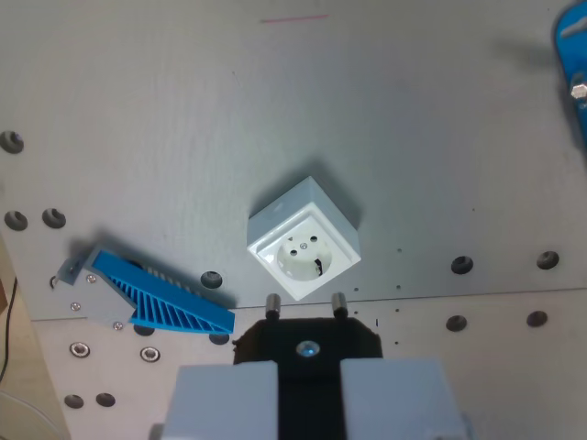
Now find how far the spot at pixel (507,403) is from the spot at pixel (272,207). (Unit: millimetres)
~308 mm
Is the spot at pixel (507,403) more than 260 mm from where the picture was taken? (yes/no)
yes
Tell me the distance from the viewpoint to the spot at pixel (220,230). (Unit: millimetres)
Looks like 446 mm.
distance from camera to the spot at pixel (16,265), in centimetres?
Depth: 46.7 cm.
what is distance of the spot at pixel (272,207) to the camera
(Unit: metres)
0.425 m, roughly.
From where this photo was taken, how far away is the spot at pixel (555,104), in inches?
The depth is 15.8 in.
